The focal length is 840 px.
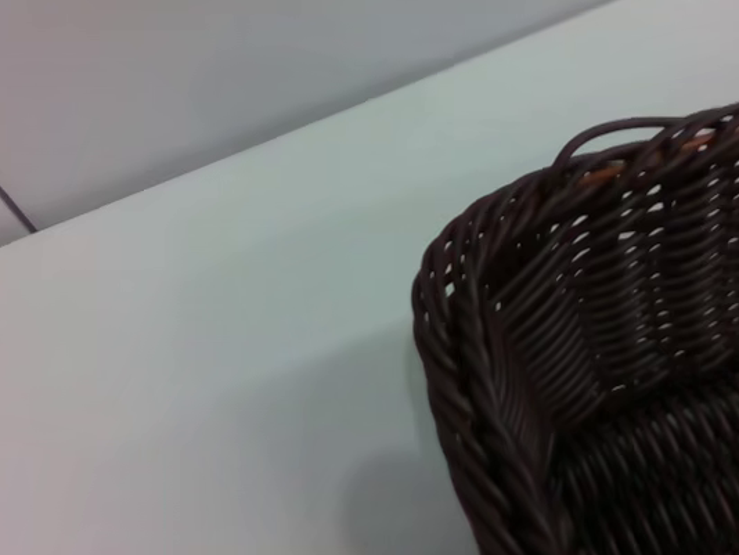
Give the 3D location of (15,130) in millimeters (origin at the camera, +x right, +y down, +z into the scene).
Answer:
(-151, -63, 360)

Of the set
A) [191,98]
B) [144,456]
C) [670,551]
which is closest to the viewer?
[670,551]

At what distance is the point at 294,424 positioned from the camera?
0.319m

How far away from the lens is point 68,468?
0.327 metres

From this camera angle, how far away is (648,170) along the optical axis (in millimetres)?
252

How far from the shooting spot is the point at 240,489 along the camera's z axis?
12.16 inches

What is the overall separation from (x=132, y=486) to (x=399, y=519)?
0.102 metres

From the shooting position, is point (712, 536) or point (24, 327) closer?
point (712, 536)

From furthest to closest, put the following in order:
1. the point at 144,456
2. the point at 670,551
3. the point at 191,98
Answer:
the point at 191,98
the point at 144,456
the point at 670,551

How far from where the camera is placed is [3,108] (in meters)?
0.350

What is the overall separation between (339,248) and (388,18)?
0.367ft

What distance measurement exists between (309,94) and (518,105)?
0.326ft

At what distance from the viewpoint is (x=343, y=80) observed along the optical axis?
1.331 ft

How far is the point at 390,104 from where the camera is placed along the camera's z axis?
409mm

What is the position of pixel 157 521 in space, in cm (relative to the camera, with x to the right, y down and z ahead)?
(-7.7, 8.8, 30.8)

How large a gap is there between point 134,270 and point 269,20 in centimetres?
12.6

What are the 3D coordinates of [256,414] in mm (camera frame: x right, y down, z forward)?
(-43, 53, 325)

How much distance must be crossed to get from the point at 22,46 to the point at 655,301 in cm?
25.6

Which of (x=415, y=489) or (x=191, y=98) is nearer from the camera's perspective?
(x=415, y=489)

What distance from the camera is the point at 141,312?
364mm

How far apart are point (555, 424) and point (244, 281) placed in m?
0.145

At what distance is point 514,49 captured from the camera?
0.415 m

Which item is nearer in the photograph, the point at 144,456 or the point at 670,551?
the point at 670,551
